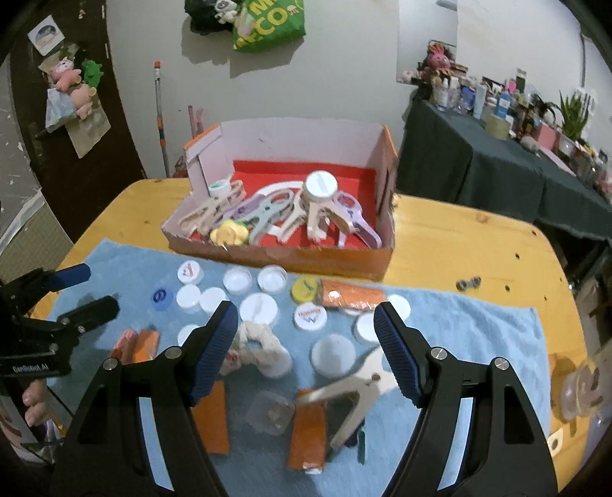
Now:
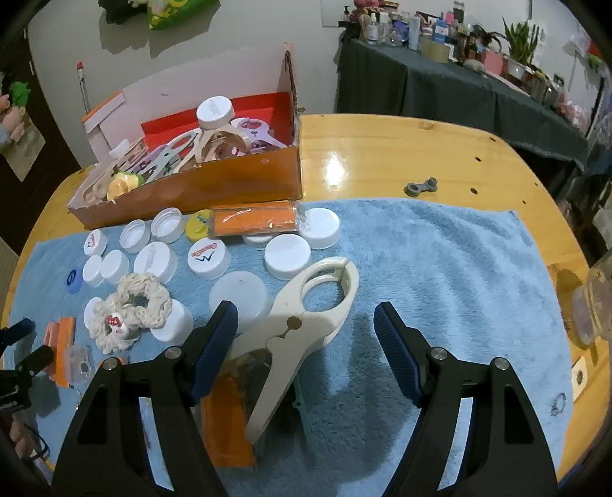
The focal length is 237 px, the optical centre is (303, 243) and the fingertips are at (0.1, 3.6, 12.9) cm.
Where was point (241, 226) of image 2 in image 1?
[343, 302]
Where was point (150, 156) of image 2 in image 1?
[248, 203]
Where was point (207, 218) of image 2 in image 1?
[313, 287]
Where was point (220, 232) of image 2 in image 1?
[326, 303]
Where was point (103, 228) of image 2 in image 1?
[196, 258]
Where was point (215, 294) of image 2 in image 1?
[318, 349]
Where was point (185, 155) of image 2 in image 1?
[287, 215]
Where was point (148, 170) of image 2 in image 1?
[251, 220]
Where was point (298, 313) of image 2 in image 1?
[379, 371]
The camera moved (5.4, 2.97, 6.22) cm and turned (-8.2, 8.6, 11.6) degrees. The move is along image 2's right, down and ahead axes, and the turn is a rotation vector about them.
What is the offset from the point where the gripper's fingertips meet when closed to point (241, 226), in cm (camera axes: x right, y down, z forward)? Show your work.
Match in image 1: (343, 302)
Lens distortion: small
Without the rotation = (343, 302) rotated by (8.2, -8.6, -11.6) degrees = (314, 261)
Disparity in x = 314 - 241 = 73 px
Pixels from centre = 314 - 303 = 11 px
Depth = (focal length × move right - pixels from centre × move ahead) / disparity = (237 × 5.4 - 11 × 6.22) / 73 = (1279.8 - 68.42) / 73 = 1211.38 / 73 = 16.6 cm
Right of the camera ≈ -4.5 cm
Down from the camera ≈ -1.2 cm
Offset = (right, down, depth) - fingertips = (-4.5, -1.2, 16.6) - (0.1, 3.6, 12.9) = (-4.6, -4.8, 3.7) cm
Between the fingers? no
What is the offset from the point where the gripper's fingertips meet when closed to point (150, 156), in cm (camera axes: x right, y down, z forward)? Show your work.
Match in image 1: (248, 203)
Lens distortion: too large to triangulate
Estimated depth ≈ 23.9 cm
Right of the camera ≈ -19.5 cm
Down from the camera ≈ -11.1 cm
Offset = (right, down, depth) - fingertips = (-19.5, -11.1, 23.9) - (0.1, 3.6, 12.9) = (-19.6, -14.7, 11.0) cm
Between the fingers? no
